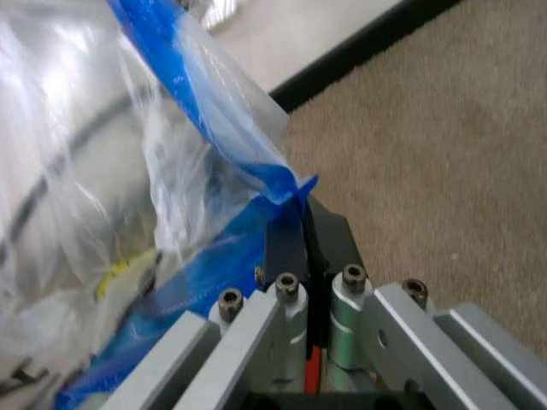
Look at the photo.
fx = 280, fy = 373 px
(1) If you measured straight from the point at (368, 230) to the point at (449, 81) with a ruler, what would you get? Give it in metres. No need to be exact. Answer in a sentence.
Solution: The direct distance between the point at (368, 230) and the point at (449, 81) works out to 0.21 metres.
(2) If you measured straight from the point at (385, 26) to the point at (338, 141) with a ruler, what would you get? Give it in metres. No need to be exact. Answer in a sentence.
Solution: The direct distance between the point at (385, 26) and the point at (338, 141) works out to 0.16 metres.
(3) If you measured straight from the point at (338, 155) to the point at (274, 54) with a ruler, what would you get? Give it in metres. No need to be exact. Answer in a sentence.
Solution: The direct distance between the point at (338, 155) and the point at (274, 54) works out to 0.16 metres.
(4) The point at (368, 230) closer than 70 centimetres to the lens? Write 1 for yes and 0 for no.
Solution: 1
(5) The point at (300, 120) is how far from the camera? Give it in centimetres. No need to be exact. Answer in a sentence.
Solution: The range from the camera to the point at (300, 120) is 50 centimetres.
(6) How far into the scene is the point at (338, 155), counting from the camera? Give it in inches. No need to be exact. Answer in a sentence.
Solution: The distance from the camera to the point at (338, 155) is 17 inches.
